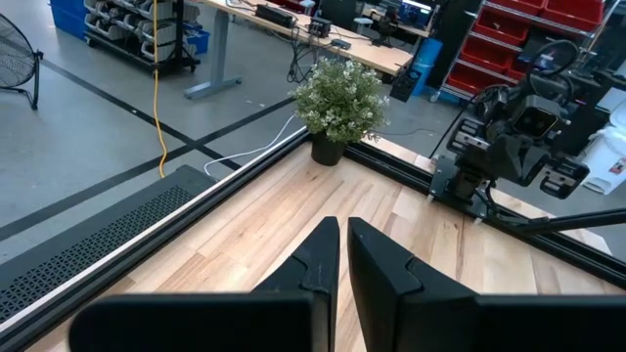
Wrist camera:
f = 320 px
Query: So how far away from us is the spot at (66,31) in this picture?
A) 3.0 m
B) 0.4 m
C) 1.6 m
D) 0.8 m
Result: A)
Query: How far is the spot at (186,128) to the spot at (66,31)?
A) 2.0 m
B) 1.1 m
Result: A)
Query: How far off is the spot at (186,128) from whoever took this picture?
A) 1.4 m
B) 2.3 m
C) 0.9 m
D) 3.6 m
Result: B)
Query: From this vantage point, how far off is the spot at (226,276)?
A) 0.2 m
B) 0.4 m
C) 0.3 m
Result: B)
Query: What depth does the camera see the spot at (441,117) at?
A) 3.8 m
B) 7.5 m
Result: A)
Query: How far is the spot at (450,266) from where the picture was taken?
A) 0.3 m
B) 0.5 m
Result: B)
